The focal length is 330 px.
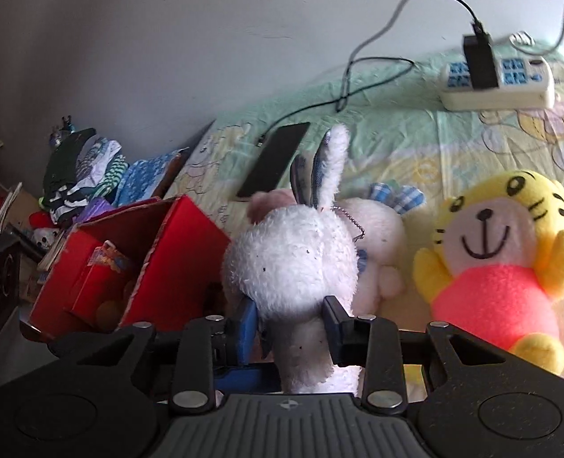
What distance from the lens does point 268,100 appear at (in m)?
0.687

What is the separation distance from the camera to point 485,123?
1.124 ft

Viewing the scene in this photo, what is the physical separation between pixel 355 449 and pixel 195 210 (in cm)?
31.5

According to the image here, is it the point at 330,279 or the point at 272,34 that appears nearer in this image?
the point at 330,279

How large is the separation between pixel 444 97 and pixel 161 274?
40.4 centimetres

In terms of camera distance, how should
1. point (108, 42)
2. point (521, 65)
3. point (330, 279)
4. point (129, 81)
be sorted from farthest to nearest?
point (129, 81), point (108, 42), point (521, 65), point (330, 279)

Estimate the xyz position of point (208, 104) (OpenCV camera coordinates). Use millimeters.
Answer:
(-181, -302, 758)

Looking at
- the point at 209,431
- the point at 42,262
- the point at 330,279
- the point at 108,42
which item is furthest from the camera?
the point at 42,262

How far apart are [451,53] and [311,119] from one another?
0.928ft

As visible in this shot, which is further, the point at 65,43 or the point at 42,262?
the point at 42,262

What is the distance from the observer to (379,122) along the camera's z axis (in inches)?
17.65

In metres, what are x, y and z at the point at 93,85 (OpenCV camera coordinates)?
(-0.555, -0.415, 0.790)

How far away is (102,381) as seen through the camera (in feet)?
0.188

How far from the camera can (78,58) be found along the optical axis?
0.713m

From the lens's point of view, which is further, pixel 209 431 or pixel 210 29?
pixel 210 29

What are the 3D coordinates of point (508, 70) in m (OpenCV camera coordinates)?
(0.299, -0.210, 0.327)

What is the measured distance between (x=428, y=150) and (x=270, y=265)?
1.029 ft

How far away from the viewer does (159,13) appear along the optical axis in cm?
56.5

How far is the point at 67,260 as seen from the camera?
45.4 centimetres

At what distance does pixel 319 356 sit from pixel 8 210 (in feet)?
4.849

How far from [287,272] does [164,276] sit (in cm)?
19.5

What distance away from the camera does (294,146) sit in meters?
0.506

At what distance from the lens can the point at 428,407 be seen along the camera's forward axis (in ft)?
0.170
